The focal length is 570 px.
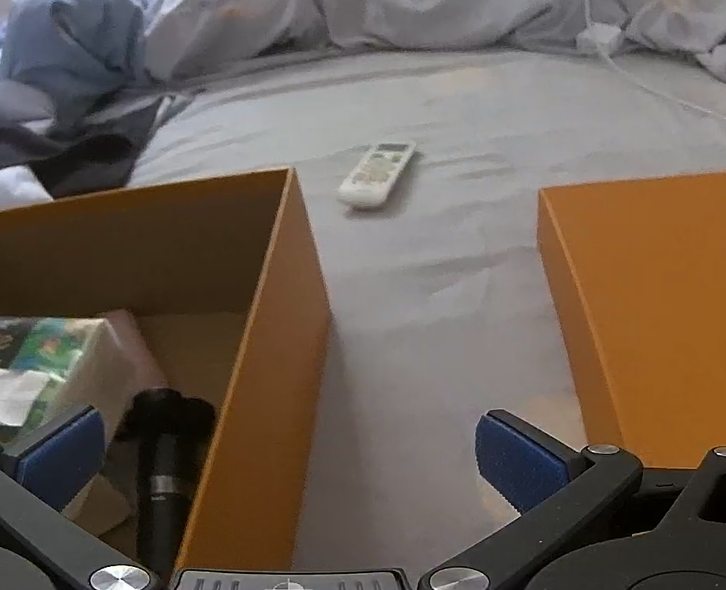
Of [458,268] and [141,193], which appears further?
[458,268]

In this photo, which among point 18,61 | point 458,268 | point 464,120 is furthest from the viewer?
point 18,61

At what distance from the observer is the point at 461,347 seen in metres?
0.357

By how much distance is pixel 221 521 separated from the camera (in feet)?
0.620

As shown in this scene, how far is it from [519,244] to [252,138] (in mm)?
386

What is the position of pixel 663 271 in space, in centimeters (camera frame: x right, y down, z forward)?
(17.8, -1.2, 30.8)

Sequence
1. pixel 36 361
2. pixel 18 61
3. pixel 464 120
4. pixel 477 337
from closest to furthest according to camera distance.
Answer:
pixel 36 361
pixel 477 337
pixel 464 120
pixel 18 61

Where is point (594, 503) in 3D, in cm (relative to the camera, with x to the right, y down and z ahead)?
(3.4, 3.0, 7.5)

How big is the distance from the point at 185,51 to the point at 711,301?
89.3 centimetres

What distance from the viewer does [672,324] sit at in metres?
0.279

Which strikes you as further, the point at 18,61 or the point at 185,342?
the point at 18,61

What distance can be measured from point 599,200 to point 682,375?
15.2 centimetres

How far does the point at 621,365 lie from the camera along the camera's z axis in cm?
26.7

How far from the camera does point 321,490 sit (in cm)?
29.4

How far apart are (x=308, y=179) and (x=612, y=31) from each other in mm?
540

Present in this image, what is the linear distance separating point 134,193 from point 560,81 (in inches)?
22.12

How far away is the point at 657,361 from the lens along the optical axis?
26.3 centimetres

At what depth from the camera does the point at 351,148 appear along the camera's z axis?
605 millimetres

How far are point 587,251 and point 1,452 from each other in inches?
12.74

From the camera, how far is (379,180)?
1.692 ft

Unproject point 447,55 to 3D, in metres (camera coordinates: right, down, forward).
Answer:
(0.135, -0.358, 0.812)

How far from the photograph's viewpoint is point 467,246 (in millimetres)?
436
